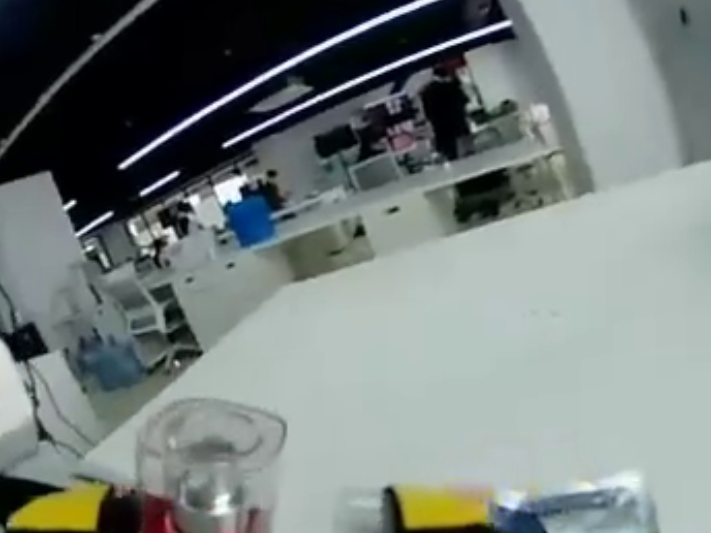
**Question:** How big is the depth gap between the point at column 590, row 529 and the point at column 224, row 418, in cm?
**Answer:** 9.6 centimetres

**Question:** between the point at column 302, row 184 and the point at column 598, row 155 which is further from camera
**Answer:** The point at column 302, row 184

**Question:** What is the direct line distance between the point at column 373, row 364 and the point at column 598, row 155, in cm?
**Answer:** 238.2 centimetres

**Question:** From the viewpoint of this shot, is the point at column 122, row 226 under 300 centimetres away? Return a boolean.
**Answer:** False

**Question:** The point at column 373, row 364 — depth, in cm?
**Answer:** 58.2 centimetres

**Question:** what depth is the point at column 313, row 422 at
(in cm)
**Answer:** 48.9 centimetres

